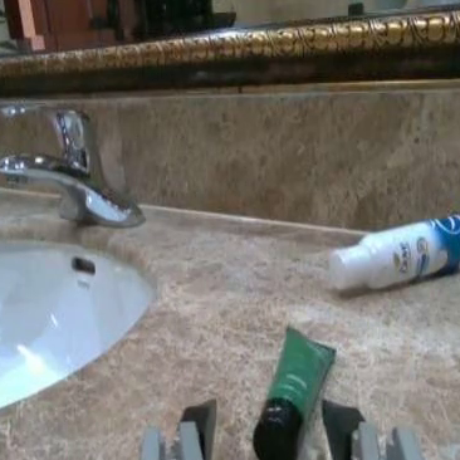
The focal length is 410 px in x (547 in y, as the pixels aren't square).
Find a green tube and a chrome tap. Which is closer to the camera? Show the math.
Green tube: pixel (306, 360), depth ≈ 25.1 cm
Chrome tap: pixel (91, 202), depth ≈ 55.6 cm
Comparison: 25.1 < 55.6
Closer: green tube
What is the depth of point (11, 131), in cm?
75.2
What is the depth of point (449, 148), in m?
0.431
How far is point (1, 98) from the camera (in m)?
0.745
